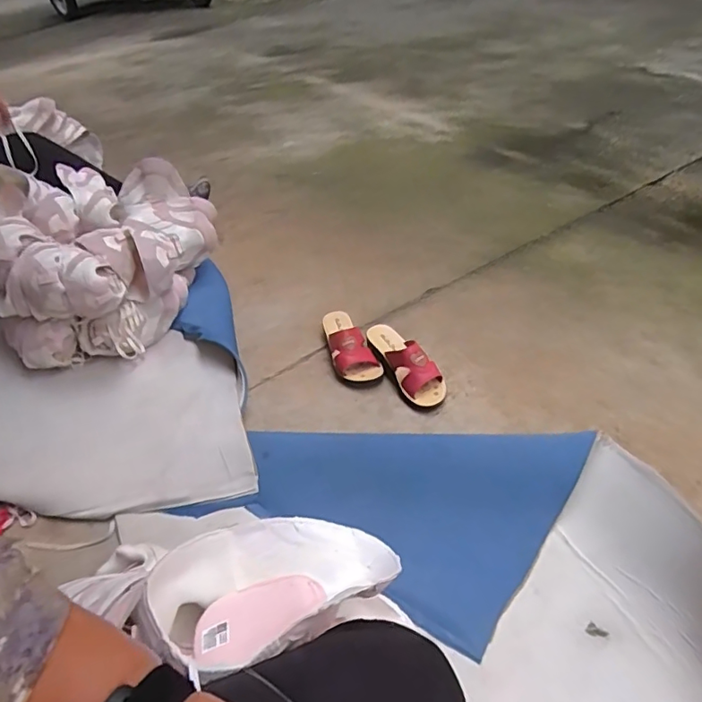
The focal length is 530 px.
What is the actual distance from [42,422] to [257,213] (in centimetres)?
84.2

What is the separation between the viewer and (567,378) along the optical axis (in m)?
1.016

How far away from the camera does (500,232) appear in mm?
1404

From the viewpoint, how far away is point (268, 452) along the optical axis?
937 mm

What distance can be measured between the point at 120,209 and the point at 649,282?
1.217 metres

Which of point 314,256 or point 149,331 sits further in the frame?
point 314,256

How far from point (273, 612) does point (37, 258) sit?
0.860 metres

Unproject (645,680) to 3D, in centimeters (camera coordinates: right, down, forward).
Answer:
(36.0, 40.4, 64.8)

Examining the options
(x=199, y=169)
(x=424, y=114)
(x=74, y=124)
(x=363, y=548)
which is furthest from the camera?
(x=424, y=114)

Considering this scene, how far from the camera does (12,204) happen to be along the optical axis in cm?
116.2

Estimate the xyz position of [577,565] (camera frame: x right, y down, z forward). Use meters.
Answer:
(0.324, 0.307, 0.758)

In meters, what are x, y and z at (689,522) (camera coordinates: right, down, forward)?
(0.472, 0.239, 0.736)

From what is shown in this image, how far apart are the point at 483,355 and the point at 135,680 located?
0.950 m

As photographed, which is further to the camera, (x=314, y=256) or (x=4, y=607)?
(x=314, y=256)

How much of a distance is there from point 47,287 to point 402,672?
0.945 meters

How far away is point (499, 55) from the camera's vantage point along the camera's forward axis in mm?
2371

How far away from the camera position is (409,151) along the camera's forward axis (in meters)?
1.830

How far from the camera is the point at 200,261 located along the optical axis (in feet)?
4.090

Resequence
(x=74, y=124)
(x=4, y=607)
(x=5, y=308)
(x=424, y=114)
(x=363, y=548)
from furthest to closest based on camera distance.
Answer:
(x=424, y=114)
(x=74, y=124)
(x=5, y=308)
(x=363, y=548)
(x=4, y=607)

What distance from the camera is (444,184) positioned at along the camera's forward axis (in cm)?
162.1

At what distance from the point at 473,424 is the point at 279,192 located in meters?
1.090

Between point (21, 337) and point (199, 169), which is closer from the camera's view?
point (21, 337)

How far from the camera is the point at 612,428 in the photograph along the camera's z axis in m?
0.931
